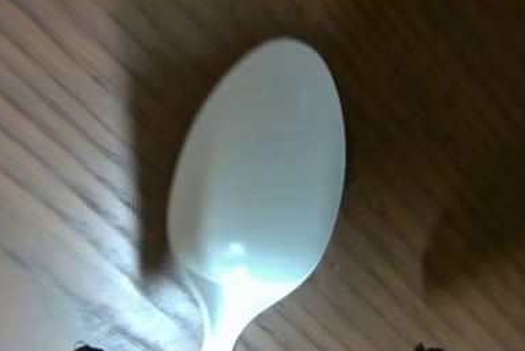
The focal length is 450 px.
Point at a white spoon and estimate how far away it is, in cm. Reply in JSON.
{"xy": [256, 192], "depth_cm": 10.3}
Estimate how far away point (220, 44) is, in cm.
9.2
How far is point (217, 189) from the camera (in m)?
0.103
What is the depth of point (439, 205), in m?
0.103
